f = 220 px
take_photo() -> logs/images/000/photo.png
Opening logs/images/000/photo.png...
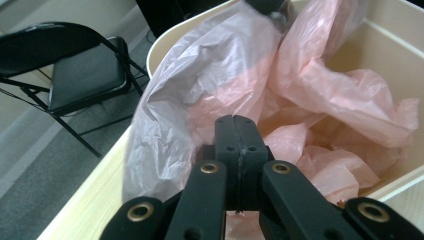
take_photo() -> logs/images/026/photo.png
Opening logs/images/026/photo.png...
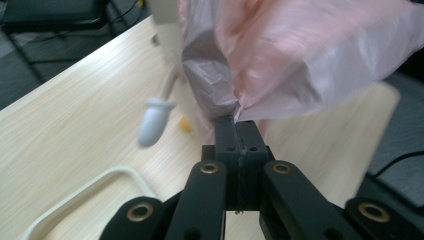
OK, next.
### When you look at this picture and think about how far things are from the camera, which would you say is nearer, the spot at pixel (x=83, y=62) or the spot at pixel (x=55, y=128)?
spot at pixel (x=55, y=128)

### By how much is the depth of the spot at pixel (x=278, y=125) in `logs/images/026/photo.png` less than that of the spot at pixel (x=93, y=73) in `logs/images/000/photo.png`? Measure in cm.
58.5

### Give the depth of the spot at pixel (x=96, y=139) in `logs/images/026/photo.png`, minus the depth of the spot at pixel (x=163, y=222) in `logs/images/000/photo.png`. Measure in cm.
34.0

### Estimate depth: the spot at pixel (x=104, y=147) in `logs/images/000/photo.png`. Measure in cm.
130.8

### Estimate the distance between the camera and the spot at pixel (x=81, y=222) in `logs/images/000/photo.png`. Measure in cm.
41.7

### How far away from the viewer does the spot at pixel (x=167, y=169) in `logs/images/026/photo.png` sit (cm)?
38.0

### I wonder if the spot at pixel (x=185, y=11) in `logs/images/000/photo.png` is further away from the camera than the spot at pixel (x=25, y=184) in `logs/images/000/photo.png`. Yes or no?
yes

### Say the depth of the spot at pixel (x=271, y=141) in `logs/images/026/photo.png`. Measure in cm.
41.9

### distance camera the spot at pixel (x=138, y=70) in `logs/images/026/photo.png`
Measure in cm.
47.6

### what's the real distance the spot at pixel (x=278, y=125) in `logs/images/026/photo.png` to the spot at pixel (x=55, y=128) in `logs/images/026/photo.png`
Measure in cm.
42.6

